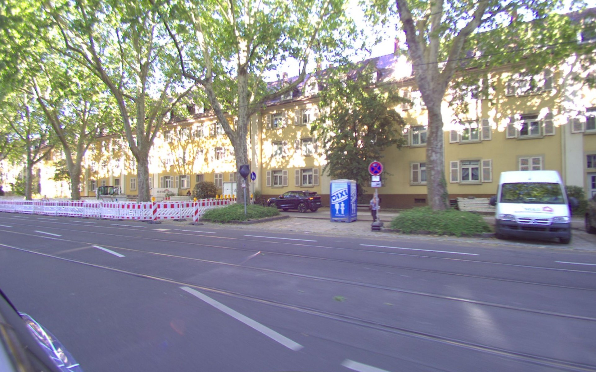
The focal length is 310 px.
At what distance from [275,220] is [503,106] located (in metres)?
17.7

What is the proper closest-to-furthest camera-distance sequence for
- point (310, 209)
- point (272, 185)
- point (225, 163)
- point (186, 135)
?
point (310, 209) < point (272, 185) < point (225, 163) < point (186, 135)

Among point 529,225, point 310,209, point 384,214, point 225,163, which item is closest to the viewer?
point 529,225

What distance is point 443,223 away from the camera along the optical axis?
11.4m

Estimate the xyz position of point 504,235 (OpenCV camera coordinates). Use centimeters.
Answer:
(706, 163, 1035)

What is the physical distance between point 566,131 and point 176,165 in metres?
37.3

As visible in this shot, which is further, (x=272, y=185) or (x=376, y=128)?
(x=272, y=185)

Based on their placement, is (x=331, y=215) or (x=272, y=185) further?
(x=272, y=185)

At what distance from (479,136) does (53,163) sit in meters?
66.8

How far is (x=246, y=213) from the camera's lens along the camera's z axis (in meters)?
16.8

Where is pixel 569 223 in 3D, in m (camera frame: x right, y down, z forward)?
(8.18, 1.11, 9.16)

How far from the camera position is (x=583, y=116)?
63.1 ft

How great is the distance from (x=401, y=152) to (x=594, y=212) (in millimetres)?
14007

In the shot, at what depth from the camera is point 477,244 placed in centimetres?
956

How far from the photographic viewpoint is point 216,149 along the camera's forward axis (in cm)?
3563

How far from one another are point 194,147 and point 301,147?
1449 centimetres

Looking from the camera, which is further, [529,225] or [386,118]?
[386,118]

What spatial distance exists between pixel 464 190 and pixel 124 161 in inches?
1698

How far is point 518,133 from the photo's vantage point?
69.3 ft

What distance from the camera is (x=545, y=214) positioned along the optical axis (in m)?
9.37

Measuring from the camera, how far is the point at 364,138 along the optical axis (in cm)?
2563

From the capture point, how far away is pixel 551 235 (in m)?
9.20

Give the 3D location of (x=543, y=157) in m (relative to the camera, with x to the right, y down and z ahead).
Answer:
(16.44, -1.78, 20.37)
